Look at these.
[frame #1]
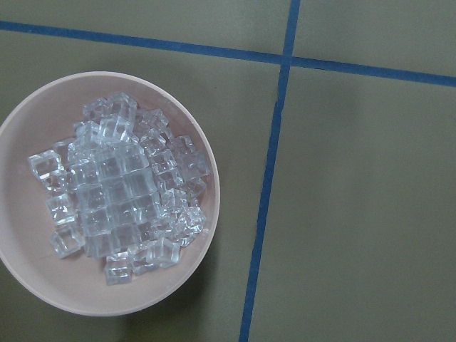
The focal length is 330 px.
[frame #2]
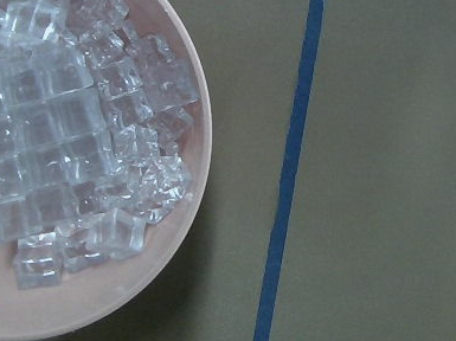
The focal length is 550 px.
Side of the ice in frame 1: left.
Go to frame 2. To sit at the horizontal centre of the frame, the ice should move right.
